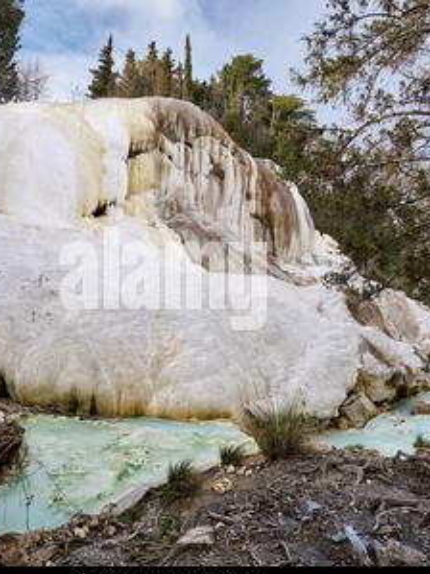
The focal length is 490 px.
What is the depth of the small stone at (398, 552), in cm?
284.1
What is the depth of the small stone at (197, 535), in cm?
312.0
